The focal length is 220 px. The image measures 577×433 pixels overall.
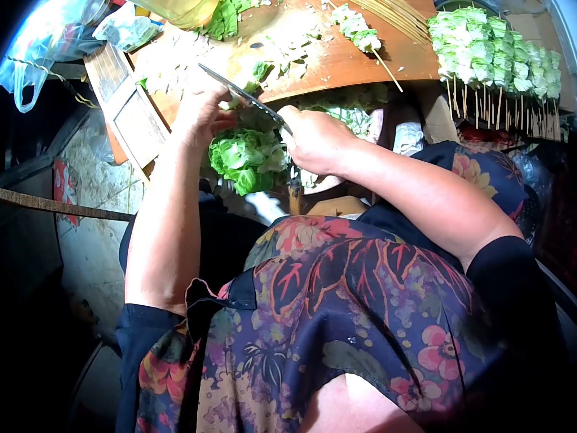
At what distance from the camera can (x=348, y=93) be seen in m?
0.416

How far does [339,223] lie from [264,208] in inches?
17.47

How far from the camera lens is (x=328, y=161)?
25.5cm

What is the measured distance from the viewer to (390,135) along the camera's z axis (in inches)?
23.23

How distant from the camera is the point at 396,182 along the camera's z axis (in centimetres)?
21.2

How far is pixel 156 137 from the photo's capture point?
0.359m

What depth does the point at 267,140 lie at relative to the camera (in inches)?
17.72

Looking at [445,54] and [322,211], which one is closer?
[445,54]

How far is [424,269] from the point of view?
152mm

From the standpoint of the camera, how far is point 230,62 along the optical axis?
1.042 ft

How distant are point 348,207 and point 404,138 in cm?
25.5

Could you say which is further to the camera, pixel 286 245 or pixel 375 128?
pixel 375 128

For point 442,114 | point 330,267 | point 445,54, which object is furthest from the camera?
point 442,114

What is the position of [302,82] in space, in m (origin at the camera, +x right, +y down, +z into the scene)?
(0.020, -0.227, 0.330)

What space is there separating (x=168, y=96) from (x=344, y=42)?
1.147 ft

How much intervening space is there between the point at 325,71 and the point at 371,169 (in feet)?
0.723

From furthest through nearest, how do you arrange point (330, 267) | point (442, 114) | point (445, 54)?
point (442, 114) > point (445, 54) > point (330, 267)

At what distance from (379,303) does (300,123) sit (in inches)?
8.63

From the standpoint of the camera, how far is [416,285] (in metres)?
0.144

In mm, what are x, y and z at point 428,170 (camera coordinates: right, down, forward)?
(148, -48, 199)

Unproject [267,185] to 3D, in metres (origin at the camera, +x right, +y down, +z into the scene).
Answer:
(-0.045, -0.067, 0.482)

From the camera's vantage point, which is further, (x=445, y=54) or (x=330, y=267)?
(x=445, y=54)

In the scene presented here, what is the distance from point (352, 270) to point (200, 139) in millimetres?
244
